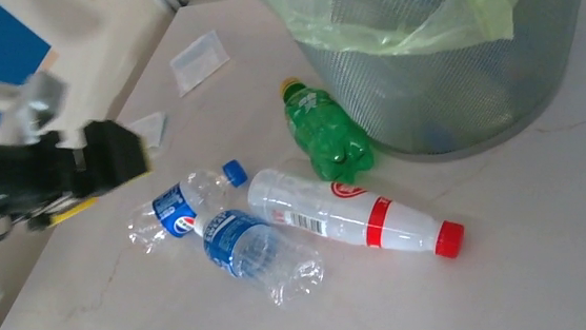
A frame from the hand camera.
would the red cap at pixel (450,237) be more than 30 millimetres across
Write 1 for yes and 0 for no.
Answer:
0
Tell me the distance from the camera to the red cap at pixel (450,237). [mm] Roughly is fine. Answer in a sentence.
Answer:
The red cap at pixel (450,237) has a depth from the camera of 337 millimetres.
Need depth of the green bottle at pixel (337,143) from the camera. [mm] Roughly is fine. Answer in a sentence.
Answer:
The depth at the green bottle at pixel (337,143) is 404 millimetres.
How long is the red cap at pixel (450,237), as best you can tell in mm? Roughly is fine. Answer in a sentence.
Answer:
In the real world, the longest dimension of the red cap at pixel (450,237) is about 29 millimetres.
